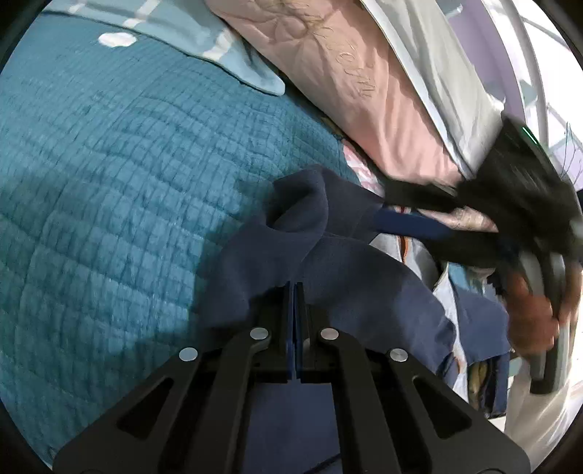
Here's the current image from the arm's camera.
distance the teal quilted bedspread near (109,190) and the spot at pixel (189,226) 4.5 cm
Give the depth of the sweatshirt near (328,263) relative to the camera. 13.6 cm
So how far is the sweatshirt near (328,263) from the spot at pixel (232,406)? 10.3 cm
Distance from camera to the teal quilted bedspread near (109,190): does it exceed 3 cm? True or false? true
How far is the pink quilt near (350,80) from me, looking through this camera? 18.0 cm
